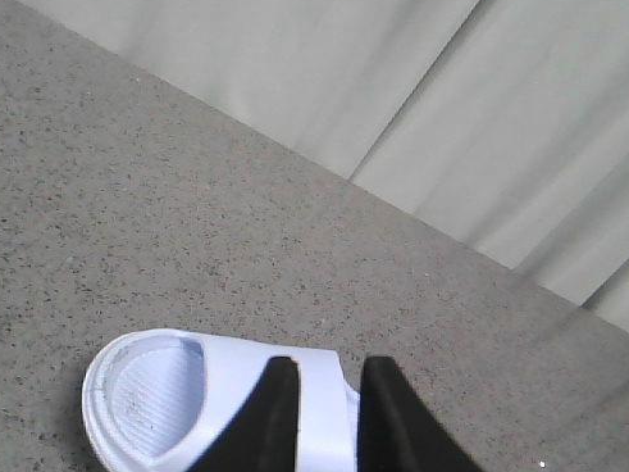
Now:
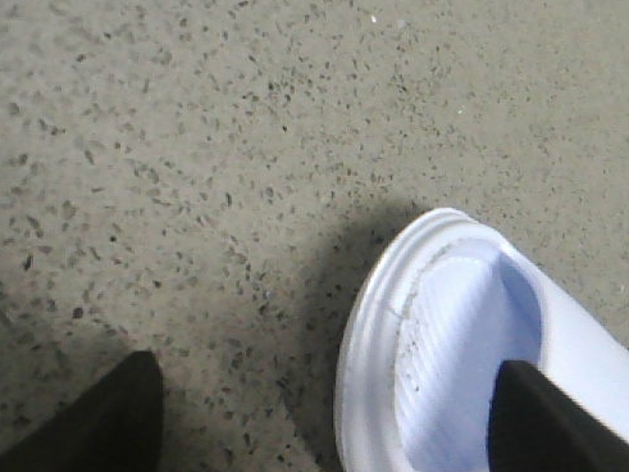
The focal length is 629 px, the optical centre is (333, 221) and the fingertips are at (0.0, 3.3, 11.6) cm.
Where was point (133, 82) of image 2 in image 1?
out of view
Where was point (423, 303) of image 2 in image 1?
[132, 383]
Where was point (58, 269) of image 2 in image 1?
out of view
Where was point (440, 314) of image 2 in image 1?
[152, 385]
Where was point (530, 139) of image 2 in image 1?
[201, 273]
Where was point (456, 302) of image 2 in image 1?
[164, 374]
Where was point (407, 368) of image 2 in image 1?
[137, 418]
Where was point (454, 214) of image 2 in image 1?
[133, 332]
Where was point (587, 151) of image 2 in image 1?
[252, 259]
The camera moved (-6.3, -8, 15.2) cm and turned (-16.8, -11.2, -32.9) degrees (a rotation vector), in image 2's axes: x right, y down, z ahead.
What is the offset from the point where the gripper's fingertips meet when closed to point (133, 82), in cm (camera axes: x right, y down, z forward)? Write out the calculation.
Same point in image 1: out of view, so can't triangulate
Estimated depth ≈ 14.1 cm
Right of the camera = (x − centre x) × depth ÷ focal length = (133 − 333) × 14.1 ÷ 629 = -4.5 cm
Down from the camera = (y − centre y) × depth ÷ focal length = (82 − 221) × 14.1 ÷ 629 = -3.1 cm
From the fingertips = (right, down, depth) − fingertips = (-4.5, -3.1, 14.1) − (0.0, 3.3, 11.6) = (-4.5, -6.4, 2.5) cm
Is that point where the fingertips would close? no
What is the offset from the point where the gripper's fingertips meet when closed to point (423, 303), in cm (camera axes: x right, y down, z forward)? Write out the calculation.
Same point in image 1: (132, 383)
Lens distortion: small
Without the rotation = (132, 383) rotated by (16.8, 11.2, 32.9) degrees = (255, 108)
Disparity in y = 108 − 303 = -195 px
Pixels from centre = 108 − 221 = -113 px
Depth = (focal length × move down − pixels from centre × move ahead) ÷ disparity = (629 × (-8) − (-113) × 15.2) ÷ (-195) = (-5032 − (-1717.6)) ÷ (-195) = -3314.4 ÷ (-195) = 17.0 cm
Right of the camera = (x − centre x) × depth ÷ focal length = (423 − 333) × 17.0 ÷ 629 = 2.4 cm
Down from the camera = (y − centre y) × depth ÷ focal length = (303 − 221) × 17.0 ÷ 629 = 2.2 cm
From the fingertips = (right, down, depth) − fingertips = (2.4, 2.2, 17.0) − (0.0, 3.3, 11.6) = (2.4, -1.1, 5.4) cm
Is that point where the fingertips would close? no
